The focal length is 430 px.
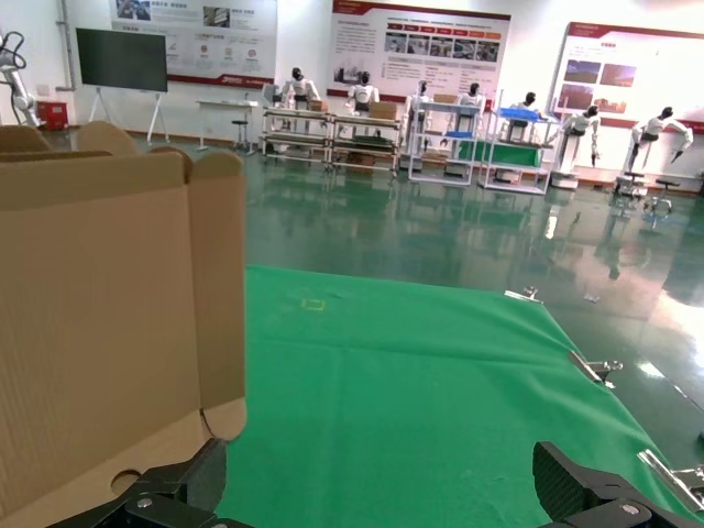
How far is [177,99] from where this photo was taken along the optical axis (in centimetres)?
585.0

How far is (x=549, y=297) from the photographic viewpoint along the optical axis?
298.8cm

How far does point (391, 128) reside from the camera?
5419mm

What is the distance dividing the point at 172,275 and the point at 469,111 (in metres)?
5.535

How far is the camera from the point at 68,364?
1.031 feet

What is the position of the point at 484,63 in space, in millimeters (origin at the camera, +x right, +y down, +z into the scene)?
(1721, -2693, 5661)

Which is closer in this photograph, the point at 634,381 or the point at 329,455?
the point at 329,455

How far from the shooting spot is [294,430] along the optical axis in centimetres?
45.1

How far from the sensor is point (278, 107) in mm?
5601

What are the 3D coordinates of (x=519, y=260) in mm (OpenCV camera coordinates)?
(1387, -56, 3608)

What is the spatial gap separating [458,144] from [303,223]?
2664 millimetres

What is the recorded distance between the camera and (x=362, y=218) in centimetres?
415.0

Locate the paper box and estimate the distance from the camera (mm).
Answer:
(109, 329), 324 mm

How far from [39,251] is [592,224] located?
5.117 m

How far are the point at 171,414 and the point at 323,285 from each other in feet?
1.568

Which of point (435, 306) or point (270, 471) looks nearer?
point (270, 471)

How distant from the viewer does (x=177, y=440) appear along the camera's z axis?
0.396 metres
